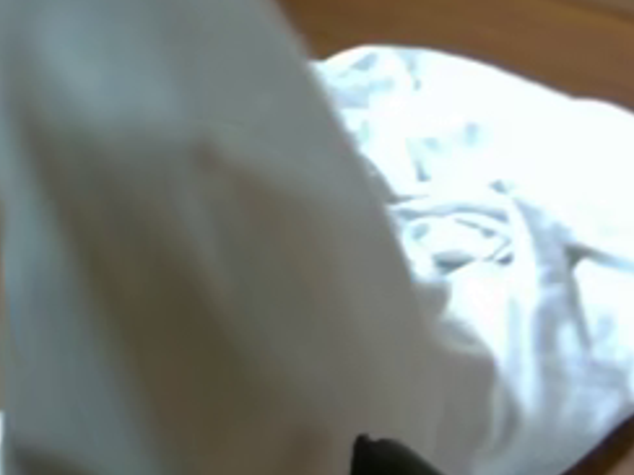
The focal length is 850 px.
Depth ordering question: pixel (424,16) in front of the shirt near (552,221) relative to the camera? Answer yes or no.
no

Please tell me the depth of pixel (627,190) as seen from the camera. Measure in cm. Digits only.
43.5

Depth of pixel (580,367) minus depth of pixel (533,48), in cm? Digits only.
-19.0

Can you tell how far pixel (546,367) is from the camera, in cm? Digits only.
36.8

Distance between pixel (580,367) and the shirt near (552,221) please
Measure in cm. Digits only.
8.9

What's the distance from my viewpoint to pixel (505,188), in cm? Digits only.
46.3

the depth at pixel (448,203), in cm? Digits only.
45.9

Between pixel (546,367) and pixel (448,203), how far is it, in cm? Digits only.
11.7

